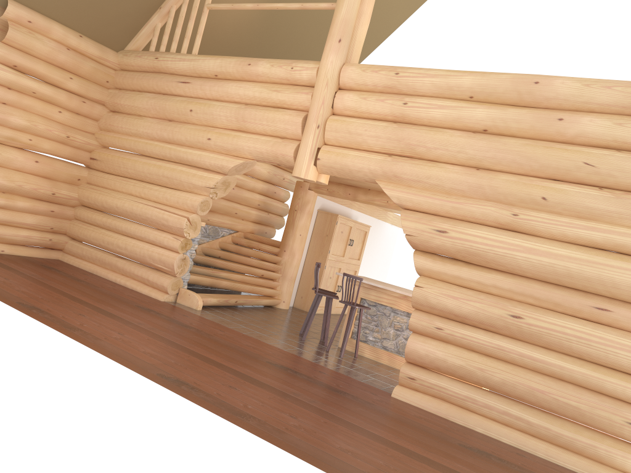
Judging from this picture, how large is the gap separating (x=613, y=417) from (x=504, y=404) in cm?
115

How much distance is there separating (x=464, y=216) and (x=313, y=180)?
2.43m

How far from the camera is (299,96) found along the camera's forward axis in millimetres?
8730

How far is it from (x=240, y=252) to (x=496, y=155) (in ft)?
22.5

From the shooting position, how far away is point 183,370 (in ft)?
19.6

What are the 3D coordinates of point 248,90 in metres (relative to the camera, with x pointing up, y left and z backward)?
(2.48, 1.15, -9.31)

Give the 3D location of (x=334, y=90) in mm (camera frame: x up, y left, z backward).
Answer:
(2241, -289, -8404)

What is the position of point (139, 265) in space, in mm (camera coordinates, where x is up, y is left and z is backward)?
(-532, 3264, -10138)

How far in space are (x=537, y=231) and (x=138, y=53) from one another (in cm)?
832

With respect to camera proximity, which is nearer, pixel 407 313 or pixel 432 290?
pixel 432 290

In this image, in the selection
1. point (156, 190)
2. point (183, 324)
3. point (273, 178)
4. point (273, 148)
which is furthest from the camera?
point (273, 178)

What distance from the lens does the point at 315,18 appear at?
43.0 ft

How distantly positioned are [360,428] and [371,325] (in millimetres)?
3913

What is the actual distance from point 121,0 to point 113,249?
4708 millimetres

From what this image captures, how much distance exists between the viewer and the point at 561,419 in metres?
6.30

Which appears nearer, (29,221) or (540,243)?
(540,243)

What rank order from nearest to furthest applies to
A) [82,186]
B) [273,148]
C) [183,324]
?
1. [183,324]
2. [273,148]
3. [82,186]

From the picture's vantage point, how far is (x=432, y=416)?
6704 mm

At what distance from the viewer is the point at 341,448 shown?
16.1ft

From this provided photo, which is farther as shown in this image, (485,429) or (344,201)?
(344,201)

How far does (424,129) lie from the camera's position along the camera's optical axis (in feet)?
24.8

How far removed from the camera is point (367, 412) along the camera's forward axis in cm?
619

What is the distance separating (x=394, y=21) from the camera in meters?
14.6
